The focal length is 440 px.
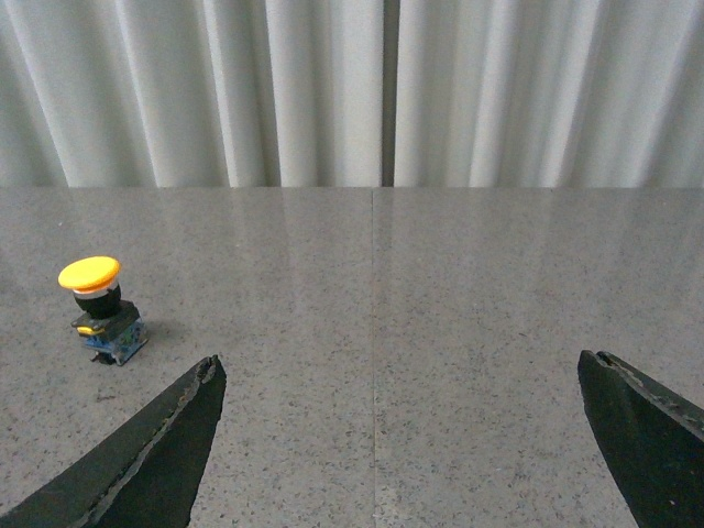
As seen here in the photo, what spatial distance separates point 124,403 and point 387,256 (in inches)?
11.54

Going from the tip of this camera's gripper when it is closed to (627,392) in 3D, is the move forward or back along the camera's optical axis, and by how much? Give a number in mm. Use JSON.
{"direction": "back", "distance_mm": 17}

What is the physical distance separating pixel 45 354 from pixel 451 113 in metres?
0.585

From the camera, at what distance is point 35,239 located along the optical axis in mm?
522

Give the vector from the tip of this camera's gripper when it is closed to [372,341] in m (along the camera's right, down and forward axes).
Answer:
(0.009, 0.038, 0.265)

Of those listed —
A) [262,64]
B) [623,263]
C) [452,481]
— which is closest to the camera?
[452,481]

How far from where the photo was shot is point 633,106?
642mm

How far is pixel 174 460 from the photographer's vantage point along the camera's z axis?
0.077m

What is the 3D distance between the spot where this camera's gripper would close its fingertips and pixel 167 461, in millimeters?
48

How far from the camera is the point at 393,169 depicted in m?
0.707

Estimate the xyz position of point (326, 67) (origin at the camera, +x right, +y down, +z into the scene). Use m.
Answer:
(-0.038, -0.293, 0.634)

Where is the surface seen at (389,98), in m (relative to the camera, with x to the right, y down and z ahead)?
(0.056, -0.255, 0.653)

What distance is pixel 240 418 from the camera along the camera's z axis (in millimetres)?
295

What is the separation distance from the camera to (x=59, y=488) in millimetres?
61

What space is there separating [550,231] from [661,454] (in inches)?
20.54

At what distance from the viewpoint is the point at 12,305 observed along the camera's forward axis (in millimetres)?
405

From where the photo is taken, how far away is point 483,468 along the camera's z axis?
265mm

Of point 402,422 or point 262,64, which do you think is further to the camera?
point 262,64

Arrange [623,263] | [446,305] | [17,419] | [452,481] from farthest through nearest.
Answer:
[623,263] → [446,305] → [17,419] → [452,481]

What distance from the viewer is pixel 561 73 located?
61.3cm

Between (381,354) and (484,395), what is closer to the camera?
(484,395)

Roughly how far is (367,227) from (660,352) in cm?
33.1

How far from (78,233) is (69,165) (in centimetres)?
20.9

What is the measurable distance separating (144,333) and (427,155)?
49.4 cm

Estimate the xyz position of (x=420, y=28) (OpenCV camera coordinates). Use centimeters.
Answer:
(9.2, -32.4, 58.3)

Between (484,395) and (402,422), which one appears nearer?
(402,422)

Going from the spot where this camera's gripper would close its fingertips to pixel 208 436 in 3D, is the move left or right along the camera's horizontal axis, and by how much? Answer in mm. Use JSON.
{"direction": "left", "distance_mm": 38}
